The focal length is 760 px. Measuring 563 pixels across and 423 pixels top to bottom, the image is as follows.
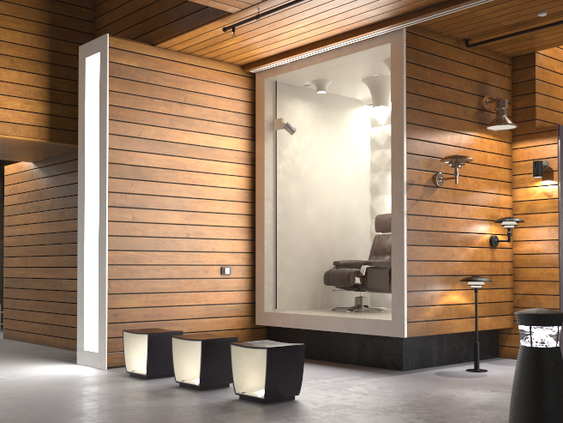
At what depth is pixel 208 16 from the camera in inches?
265

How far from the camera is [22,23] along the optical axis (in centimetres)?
778

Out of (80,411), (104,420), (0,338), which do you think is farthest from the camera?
(0,338)

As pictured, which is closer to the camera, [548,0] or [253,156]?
[548,0]

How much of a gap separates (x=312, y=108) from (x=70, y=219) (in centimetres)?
299

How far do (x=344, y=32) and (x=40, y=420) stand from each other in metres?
4.30

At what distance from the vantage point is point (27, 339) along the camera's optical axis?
9298 millimetres

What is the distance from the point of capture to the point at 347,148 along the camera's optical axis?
8890mm

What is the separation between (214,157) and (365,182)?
2.11 m

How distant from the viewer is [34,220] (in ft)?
30.4

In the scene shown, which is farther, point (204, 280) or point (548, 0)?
point (204, 280)

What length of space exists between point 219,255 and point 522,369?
13.5 ft

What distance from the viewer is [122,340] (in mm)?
6984

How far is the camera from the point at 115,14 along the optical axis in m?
7.98

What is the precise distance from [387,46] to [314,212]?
222 centimetres

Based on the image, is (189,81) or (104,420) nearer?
(104,420)

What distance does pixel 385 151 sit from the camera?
8992 mm

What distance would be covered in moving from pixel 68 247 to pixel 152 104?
2205mm

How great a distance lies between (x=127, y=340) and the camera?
649 cm

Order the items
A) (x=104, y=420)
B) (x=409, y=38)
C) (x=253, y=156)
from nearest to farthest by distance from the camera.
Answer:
(x=104, y=420) < (x=409, y=38) < (x=253, y=156)

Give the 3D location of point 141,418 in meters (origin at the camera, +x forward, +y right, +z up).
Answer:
(4.62, -0.86, -1.27)

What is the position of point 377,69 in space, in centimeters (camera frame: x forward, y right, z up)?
(774, 97, 142)

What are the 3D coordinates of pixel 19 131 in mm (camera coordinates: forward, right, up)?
(7676, -2639, 800)
